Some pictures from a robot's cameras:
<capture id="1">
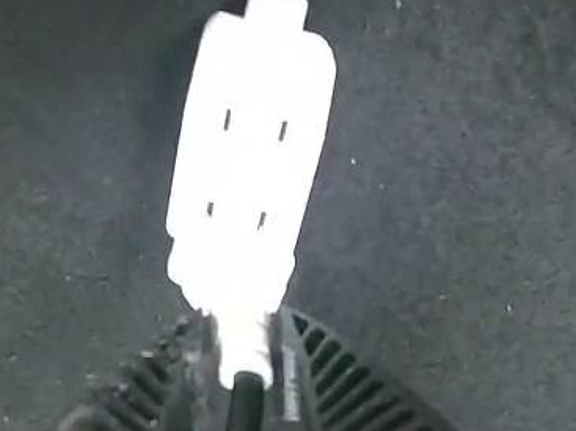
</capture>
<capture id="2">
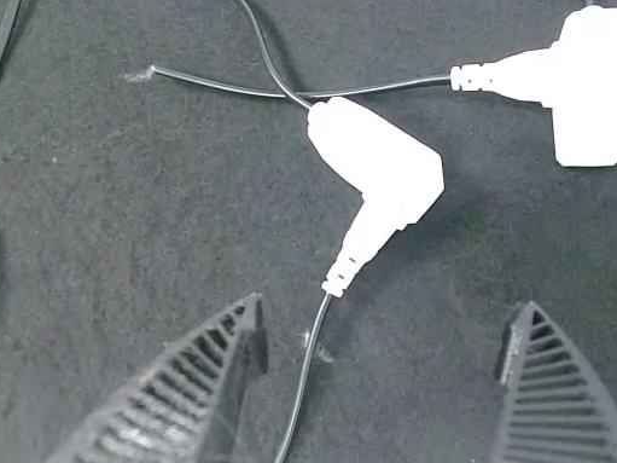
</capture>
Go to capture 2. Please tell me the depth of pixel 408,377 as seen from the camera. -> 19.4 centimeters
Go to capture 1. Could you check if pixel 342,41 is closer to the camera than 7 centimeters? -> No
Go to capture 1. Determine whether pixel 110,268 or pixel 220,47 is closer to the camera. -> Pixel 220,47
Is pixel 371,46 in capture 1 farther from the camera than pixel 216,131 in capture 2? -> No
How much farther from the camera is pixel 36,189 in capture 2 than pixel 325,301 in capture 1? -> 5.8 centimeters
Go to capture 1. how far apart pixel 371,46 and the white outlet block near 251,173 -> 4.5 centimeters
